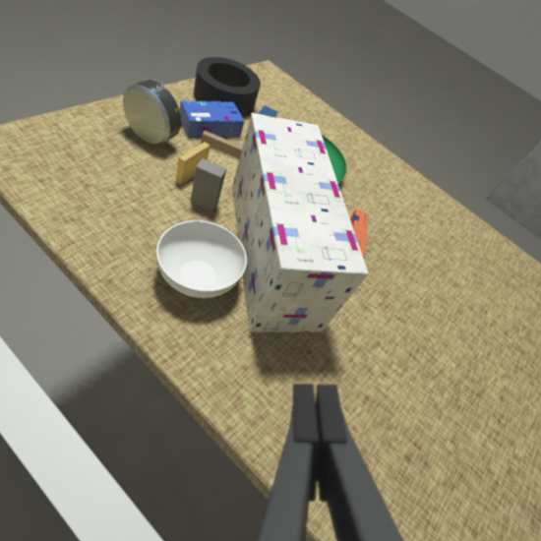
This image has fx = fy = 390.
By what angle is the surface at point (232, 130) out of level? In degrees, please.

Approx. 90°.

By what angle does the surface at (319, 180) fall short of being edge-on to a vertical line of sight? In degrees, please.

Approx. 90°.

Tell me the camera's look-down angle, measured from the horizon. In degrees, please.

Approx. 50°.

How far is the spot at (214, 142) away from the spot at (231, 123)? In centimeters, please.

Approx. 4.7 cm.

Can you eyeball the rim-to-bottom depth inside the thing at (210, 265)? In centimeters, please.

Approx. 4.1 cm.

